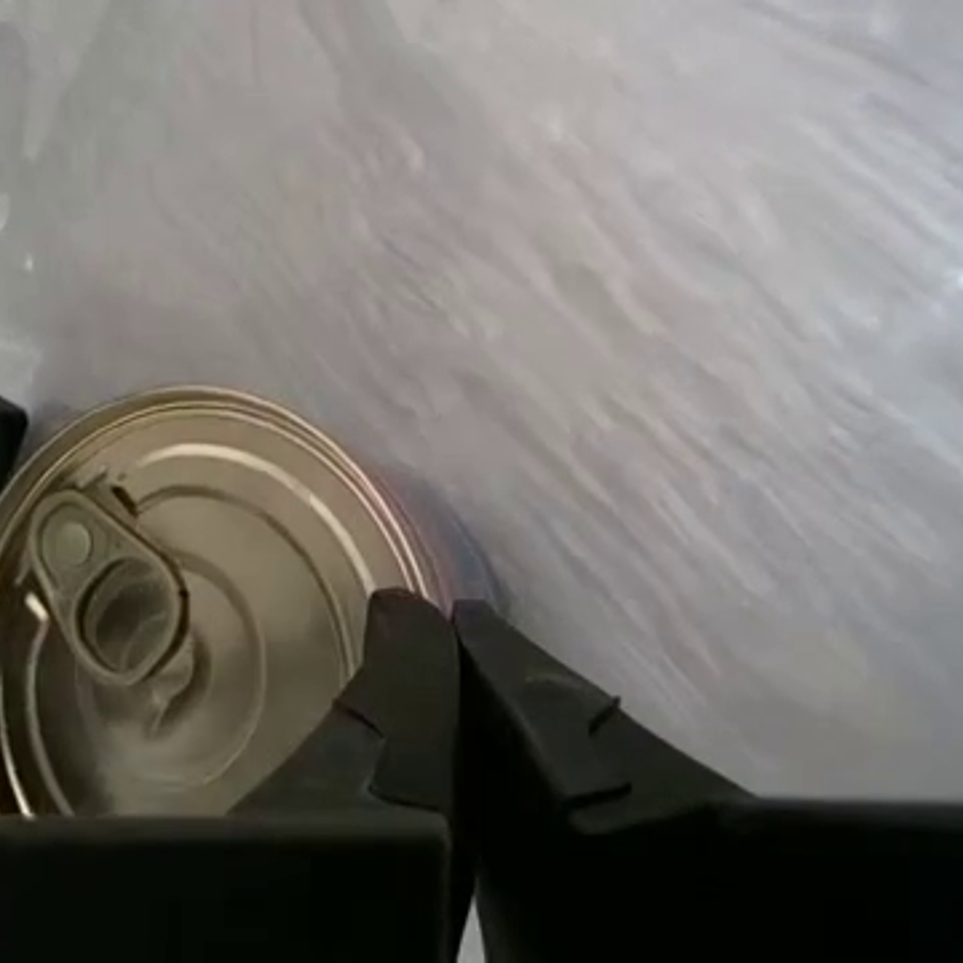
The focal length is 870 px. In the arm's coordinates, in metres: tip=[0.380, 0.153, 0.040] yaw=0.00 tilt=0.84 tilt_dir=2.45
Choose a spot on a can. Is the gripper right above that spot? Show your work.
Can: pixel (188, 547)
Where the gripper would land: (588, 629)
Gap right in the image ≈ -0.044 m
Gap up in the image ≈ 0.013 m
Image right, in the arm's axes = (cos(yaw), sin(yaw)) = (cos(0.00), sin(0.00)) = (1.000, 0.000)
Image up, in the arm's axes = (-sin(yaw), cos(yaw)) = (0.000, 1.000)
Move = gap right × image right + gap up × image up = -0.044 × (1.000, 0.000) + 0.013 × (0.000, 1.000) = (-0.044, 0.013) m
Target = tip + move = (0.380, 0.153) + (-0.044, 0.013) = (0.336, 0.166) m
Length of the move = √((-0.044)² + 0.013²) = 0.046 m
Lined up (within 0.02 m)? 0.046 ≥ 0.02, so no
